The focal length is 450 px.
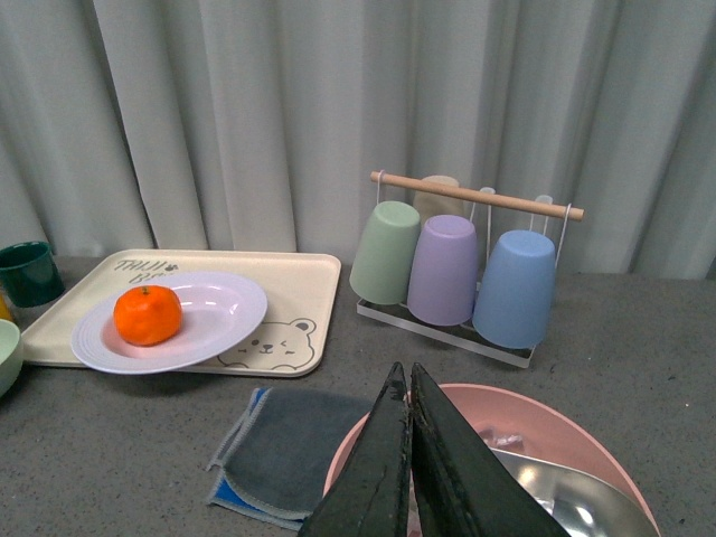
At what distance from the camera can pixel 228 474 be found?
1.244ft

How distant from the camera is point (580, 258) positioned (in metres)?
0.711

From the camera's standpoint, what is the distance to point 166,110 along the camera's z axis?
0.612 metres

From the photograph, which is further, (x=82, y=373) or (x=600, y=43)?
(x=600, y=43)

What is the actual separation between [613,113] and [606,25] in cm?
11.4

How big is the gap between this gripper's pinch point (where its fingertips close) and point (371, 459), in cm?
3.1

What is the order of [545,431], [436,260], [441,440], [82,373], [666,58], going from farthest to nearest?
[666,58], [82,373], [436,260], [545,431], [441,440]

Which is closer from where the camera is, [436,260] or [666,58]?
[436,260]

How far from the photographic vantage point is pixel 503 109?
62.7 centimetres

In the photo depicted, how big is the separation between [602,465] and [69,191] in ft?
2.591

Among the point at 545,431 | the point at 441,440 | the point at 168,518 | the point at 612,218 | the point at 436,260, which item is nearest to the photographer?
the point at 441,440

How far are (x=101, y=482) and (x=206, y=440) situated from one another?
93 mm

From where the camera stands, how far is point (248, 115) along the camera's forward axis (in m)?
0.601

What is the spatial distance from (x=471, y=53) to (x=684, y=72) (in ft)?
0.863

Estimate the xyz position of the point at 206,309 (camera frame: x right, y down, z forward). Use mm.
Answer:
(-209, 49, 611)

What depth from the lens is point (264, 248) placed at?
72.9cm

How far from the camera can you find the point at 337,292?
65.3 cm

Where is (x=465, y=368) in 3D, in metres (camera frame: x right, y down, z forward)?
(0.124, 0.110, 0.515)

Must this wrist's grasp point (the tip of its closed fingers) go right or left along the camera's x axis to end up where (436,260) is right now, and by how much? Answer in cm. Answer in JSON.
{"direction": "right", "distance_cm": 7.4}

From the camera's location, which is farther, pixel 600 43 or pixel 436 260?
pixel 600 43

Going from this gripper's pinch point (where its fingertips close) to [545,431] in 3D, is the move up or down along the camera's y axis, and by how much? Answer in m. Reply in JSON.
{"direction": "down", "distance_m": 0.096}

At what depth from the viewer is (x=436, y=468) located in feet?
0.236

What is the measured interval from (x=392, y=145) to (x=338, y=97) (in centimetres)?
9.9

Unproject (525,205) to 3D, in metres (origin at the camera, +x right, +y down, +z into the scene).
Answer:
(0.181, -0.074, 0.481)

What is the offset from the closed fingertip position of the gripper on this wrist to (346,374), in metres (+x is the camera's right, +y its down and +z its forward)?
(-0.022, 0.092, 0.410)

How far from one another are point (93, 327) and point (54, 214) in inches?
13.19

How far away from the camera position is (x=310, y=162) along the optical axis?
65.0 cm
